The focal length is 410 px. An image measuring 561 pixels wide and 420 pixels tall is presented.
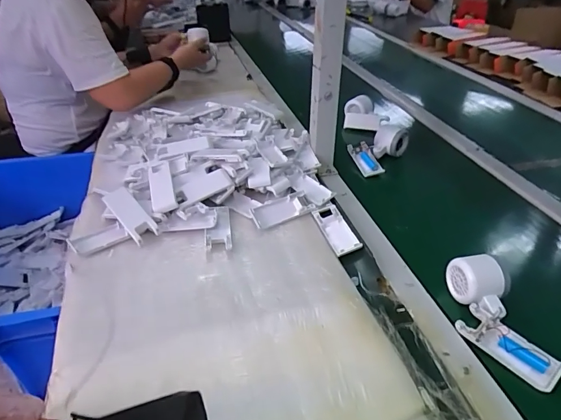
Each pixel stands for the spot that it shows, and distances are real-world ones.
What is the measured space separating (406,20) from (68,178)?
1981 millimetres

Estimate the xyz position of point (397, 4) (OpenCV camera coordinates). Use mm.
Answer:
(632, -1111, 2193)

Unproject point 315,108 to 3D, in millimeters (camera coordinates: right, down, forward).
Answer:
(64, -184, 734)

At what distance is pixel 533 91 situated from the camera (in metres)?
1.188

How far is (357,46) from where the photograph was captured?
7.180ft

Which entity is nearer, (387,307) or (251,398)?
(251,398)

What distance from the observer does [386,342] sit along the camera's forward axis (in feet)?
1.457

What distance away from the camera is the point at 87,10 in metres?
0.913

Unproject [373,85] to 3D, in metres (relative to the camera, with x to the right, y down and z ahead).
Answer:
(0.284, -0.380, 1.239)

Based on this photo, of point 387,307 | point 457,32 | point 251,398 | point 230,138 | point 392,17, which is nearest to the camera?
point 251,398

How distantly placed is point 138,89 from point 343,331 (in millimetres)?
815

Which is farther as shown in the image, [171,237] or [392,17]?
[392,17]

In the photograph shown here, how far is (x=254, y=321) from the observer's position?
0.479m

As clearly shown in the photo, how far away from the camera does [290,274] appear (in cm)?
52.8

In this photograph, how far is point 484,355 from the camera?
1.466 ft

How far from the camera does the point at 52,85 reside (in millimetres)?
952

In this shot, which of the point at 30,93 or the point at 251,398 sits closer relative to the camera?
the point at 251,398

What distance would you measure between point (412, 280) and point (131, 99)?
80.7 cm

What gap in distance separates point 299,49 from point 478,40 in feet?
3.554

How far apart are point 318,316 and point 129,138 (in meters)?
0.595

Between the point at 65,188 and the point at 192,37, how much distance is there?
53.0 centimetres

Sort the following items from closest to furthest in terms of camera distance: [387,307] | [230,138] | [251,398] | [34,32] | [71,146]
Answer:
1. [251,398]
2. [387,307]
3. [230,138]
4. [34,32]
5. [71,146]

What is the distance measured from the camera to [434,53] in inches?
61.80
